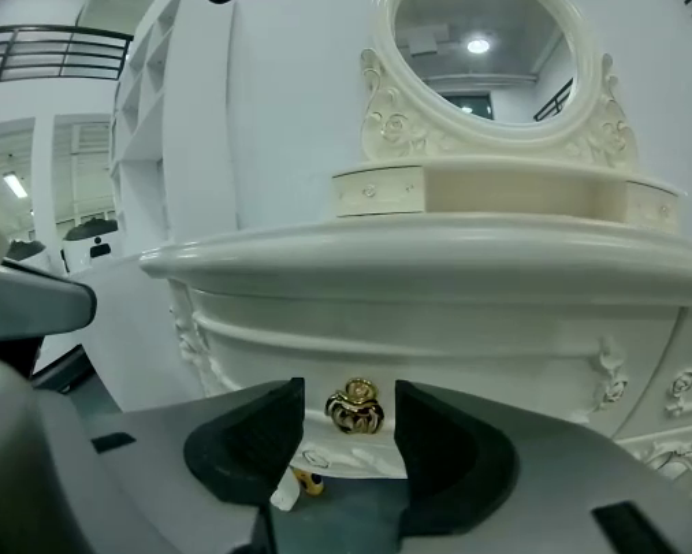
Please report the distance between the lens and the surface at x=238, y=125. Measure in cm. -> 58.8
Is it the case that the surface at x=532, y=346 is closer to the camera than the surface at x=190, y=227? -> Yes.
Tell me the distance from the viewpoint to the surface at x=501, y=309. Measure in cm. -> 7.8
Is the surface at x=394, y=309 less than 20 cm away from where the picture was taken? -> Yes.
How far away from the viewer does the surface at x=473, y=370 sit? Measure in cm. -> 9.2
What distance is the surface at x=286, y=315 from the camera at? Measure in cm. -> 10.9
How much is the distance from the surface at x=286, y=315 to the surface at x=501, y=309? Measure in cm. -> 10.6
